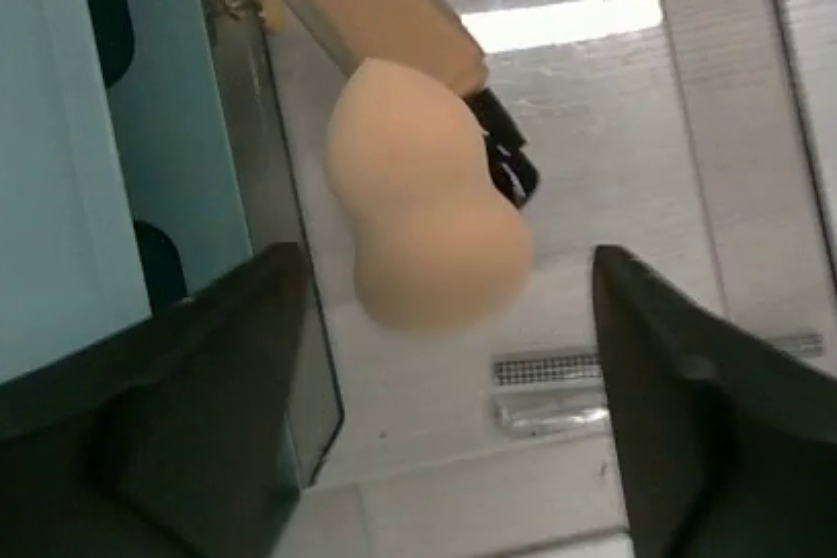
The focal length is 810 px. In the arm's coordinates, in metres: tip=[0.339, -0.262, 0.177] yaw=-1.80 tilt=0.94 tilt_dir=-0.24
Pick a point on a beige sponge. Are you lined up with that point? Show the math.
Beige sponge: pixel (442, 247)
Where the gripper would land, going straight down: (463, 256)
Offset right in the image ≈ -0.005 m
Offset up in the image ≈ 0.002 m
Image right, in the arm's axes = (cos(yaw), sin(yaw)) = (cos(-1.80), sin(-1.80)) = (-0.227, -0.974)
Image up, in the arm's axes = (-sin(yaw), cos(yaw)) = (0.974, -0.227)
Move = offset right * image right + offset up * image up = -0.005 * (-0.227, -0.974) + 0.002 * (0.974, -0.227) = (0.003, 0.004) m
Goal = tip + move = (0.339, -0.262) + (0.003, 0.004) = (0.342, -0.258) m
Length of the move = sqrt(0.003^2 + 0.004^2) = 0.005 m
Lined up (within 0.02 m)? 0.005 < 0.02, so yes
